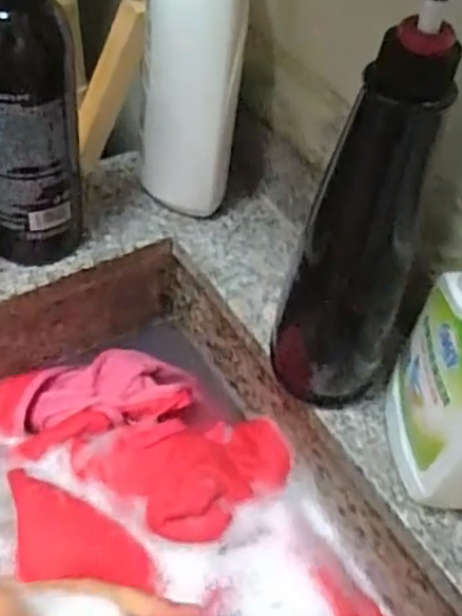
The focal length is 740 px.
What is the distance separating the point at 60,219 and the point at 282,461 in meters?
0.225

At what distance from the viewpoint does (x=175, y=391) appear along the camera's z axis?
0.558 meters

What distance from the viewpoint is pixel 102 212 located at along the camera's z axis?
555 millimetres

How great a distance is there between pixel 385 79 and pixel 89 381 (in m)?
0.329

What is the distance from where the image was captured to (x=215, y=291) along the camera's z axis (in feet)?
1.713

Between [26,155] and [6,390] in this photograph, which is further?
[6,390]

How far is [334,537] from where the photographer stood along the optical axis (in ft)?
1.716

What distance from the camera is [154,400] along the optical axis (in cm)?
55.4

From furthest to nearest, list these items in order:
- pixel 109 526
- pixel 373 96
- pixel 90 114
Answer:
pixel 90 114 → pixel 109 526 → pixel 373 96

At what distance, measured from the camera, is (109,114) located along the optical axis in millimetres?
557

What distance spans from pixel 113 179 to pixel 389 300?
0.828 ft

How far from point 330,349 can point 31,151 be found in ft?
0.709

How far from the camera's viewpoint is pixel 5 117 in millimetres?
415

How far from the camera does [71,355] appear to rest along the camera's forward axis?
589 mm

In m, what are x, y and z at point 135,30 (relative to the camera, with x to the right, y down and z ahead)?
(-0.068, -0.200, 0.515)

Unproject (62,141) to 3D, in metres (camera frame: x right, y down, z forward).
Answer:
(-0.101, -0.100, 0.435)

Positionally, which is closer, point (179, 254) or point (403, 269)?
point (403, 269)

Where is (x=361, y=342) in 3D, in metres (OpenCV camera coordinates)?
(0.075, 0.019, 0.445)

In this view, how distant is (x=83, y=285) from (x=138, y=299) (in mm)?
62

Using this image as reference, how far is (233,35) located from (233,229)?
0.498 ft

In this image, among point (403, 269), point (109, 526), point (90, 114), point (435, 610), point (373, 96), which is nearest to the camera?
point (373, 96)

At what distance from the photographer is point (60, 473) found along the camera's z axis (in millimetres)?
517

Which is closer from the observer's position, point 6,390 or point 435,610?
point 435,610
